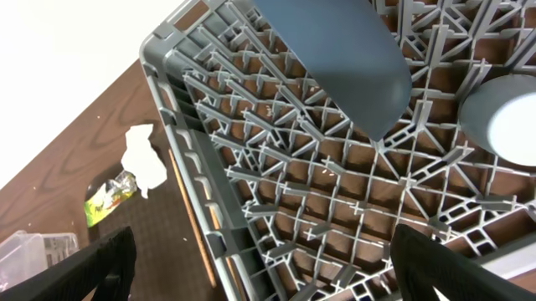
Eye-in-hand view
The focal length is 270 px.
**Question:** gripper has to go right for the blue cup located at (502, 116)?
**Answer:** yep

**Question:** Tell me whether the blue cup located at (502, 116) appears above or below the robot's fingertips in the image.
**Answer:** above

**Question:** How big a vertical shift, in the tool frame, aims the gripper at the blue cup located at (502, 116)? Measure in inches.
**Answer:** up by 0.3 inches

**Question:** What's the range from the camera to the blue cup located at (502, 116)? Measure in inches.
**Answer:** 8.2 inches

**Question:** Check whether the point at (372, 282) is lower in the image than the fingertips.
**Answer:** yep

